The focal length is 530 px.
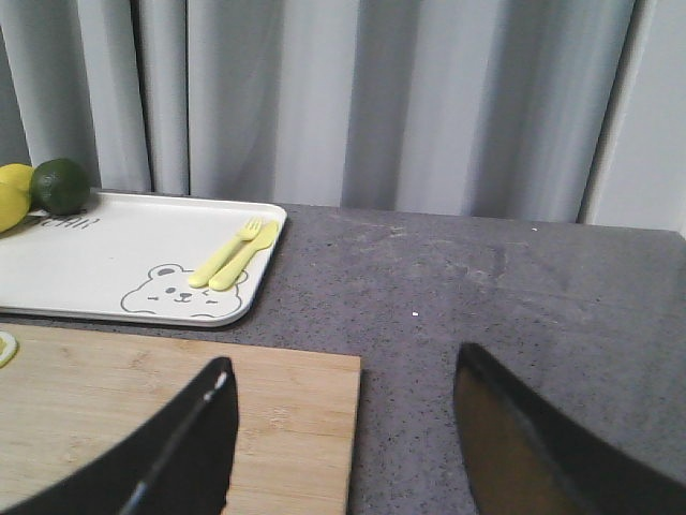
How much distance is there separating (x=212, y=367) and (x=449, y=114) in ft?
2.069

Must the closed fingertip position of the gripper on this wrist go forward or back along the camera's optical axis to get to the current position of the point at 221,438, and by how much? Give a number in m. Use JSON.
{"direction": "back", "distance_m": 0.021}

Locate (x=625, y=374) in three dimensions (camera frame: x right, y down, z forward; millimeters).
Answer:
(237, 108, 441)

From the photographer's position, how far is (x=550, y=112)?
67.7 centimetres

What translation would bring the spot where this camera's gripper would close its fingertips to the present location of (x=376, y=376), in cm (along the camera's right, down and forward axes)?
(2.7, 7.5, 31.4)

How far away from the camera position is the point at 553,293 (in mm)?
551

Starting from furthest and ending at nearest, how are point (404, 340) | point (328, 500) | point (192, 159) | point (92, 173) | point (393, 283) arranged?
point (92, 173) > point (192, 159) > point (393, 283) > point (404, 340) > point (328, 500)

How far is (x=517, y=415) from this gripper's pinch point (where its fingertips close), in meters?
0.042

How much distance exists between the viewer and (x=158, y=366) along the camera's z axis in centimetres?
40.8

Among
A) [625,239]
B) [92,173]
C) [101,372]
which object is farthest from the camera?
[92,173]

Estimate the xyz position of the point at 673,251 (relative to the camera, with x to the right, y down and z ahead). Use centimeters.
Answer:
(40.4, 0.8, 64.5)

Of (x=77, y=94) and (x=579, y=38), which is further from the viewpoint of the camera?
(x=77, y=94)

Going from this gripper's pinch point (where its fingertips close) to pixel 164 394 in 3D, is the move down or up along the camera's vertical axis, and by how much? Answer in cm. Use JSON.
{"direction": "down", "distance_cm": 7.5}

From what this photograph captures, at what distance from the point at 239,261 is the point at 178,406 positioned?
1.598ft

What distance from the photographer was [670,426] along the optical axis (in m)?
0.393

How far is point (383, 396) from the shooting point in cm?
40.9

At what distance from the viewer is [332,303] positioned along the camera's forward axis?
0.522 m

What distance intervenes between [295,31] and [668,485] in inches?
27.27

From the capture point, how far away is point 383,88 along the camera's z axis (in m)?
0.682

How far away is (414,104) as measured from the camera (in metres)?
0.686

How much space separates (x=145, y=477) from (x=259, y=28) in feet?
2.277

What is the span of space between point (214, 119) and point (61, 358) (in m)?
0.392

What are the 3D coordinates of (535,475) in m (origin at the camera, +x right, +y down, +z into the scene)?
(0.026, 0.031, 0.071)

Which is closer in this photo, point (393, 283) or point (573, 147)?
point (393, 283)

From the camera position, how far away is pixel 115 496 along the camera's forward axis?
6.5 centimetres

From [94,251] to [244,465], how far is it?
1.183 feet

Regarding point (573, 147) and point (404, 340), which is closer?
point (404, 340)
